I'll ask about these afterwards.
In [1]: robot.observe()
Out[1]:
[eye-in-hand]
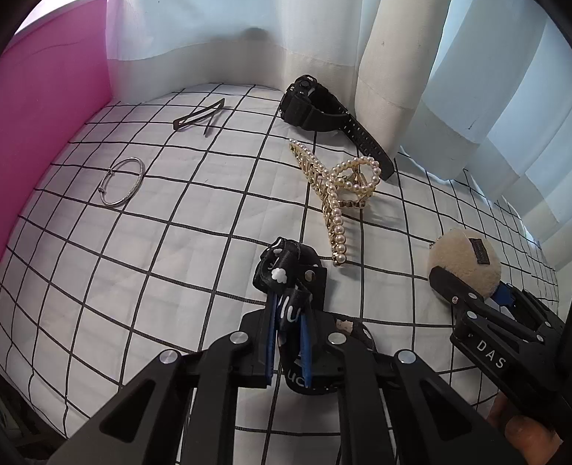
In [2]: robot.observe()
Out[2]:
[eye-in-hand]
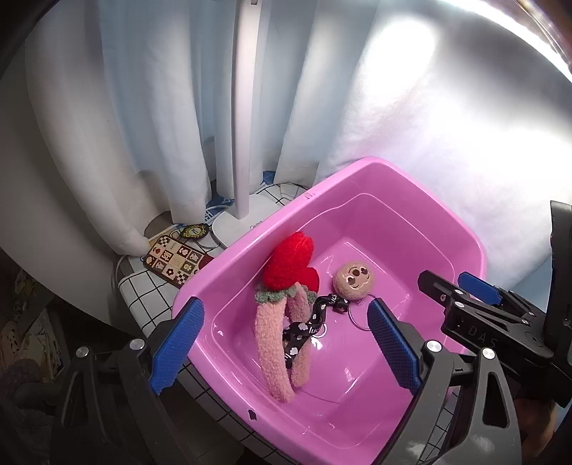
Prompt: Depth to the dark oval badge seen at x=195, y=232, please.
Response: ~39 cm.

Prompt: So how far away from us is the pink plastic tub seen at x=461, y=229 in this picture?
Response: ~25 cm.

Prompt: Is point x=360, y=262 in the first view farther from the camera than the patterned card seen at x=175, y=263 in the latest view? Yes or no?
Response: No.

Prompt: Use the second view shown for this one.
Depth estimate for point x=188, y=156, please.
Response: ~29 cm.

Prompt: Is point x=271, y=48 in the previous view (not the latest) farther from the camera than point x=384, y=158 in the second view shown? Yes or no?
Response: No.

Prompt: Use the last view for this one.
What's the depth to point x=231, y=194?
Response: ~43 cm.

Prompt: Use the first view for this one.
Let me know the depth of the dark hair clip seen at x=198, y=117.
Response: ~21 cm.

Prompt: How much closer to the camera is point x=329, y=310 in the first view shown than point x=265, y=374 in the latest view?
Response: 6 cm.

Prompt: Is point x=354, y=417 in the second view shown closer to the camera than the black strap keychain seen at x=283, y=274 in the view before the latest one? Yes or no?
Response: No.

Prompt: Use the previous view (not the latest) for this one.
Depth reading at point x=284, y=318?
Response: ~10 cm.

